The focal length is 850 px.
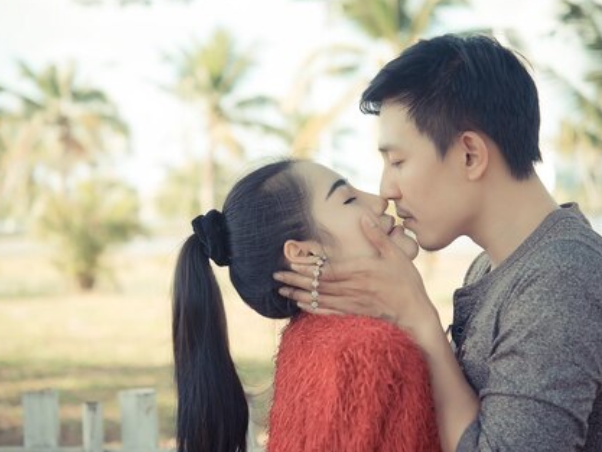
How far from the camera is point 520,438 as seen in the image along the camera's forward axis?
5.29 feet

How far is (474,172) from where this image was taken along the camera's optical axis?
1.93 meters

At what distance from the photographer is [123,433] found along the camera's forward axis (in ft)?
10.8

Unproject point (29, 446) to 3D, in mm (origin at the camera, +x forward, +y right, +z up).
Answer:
(3268, -1051, -855)

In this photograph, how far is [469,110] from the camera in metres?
1.92

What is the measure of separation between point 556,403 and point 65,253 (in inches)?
937

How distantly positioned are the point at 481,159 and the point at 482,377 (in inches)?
19.2

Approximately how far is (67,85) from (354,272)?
35893 millimetres

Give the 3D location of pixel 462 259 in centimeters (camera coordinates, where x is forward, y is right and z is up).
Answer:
(4104, 780, -160)

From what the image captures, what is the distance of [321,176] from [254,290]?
0.34 meters

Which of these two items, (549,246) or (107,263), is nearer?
(549,246)

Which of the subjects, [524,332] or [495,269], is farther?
[495,269]

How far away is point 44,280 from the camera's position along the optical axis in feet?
98.6

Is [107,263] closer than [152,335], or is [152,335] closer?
[152,335]

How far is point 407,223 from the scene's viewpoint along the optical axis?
2.01 meters

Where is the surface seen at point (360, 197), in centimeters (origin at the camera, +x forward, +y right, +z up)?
(215, 15, 7)

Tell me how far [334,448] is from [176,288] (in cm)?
72

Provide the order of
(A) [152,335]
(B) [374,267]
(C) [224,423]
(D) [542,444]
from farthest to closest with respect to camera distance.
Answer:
(A) [152,335]
(C) [224,423]
(B) [374,267]
(D) [542,444]

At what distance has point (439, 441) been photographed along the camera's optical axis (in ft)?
5.92

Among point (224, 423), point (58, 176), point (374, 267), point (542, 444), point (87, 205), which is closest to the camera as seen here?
point (542, 444)

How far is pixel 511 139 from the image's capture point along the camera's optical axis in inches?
76.3

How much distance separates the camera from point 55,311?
63.5ft

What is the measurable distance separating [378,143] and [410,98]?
14 cm
